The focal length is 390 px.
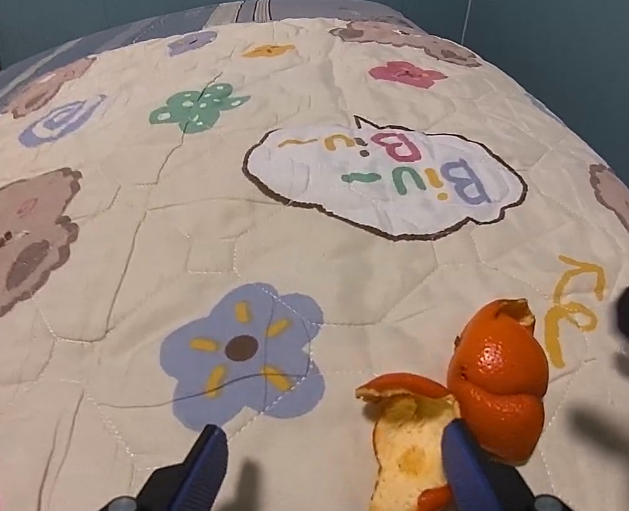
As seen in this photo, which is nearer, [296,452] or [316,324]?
[296,452]

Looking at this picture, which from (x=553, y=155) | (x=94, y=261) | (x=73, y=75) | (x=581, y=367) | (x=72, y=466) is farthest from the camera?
(x=73, y=75)

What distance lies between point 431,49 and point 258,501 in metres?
0.551

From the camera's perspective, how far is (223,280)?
198 mm

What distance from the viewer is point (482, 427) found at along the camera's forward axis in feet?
0.388

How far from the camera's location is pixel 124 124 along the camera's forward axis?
1.110 ft

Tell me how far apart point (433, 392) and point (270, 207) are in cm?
15.2

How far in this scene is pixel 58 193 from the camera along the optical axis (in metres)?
0.268

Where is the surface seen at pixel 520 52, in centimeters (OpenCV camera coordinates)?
(63.5, -69.4, 101.6)

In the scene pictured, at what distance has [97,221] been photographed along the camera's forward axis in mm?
238

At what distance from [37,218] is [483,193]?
0.326 meters

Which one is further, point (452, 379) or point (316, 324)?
point (316, 324)

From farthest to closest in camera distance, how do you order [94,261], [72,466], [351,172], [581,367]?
[351,172], [94,261], [581,367], [72,466]

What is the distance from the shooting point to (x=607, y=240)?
213 millimetres

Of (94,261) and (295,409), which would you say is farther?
(94,261)

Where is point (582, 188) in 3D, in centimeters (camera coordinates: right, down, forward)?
(21.0, -6.4, 25.5)

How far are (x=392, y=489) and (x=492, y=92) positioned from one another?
41.6 centimetres

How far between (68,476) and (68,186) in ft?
0.775

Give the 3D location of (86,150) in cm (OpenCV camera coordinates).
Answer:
(-21.0, -10.7, 31.1)

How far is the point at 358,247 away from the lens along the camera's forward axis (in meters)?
0.213

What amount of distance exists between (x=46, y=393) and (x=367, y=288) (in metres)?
0.170

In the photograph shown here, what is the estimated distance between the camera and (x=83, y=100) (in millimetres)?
407

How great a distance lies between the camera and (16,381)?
0.498 feet
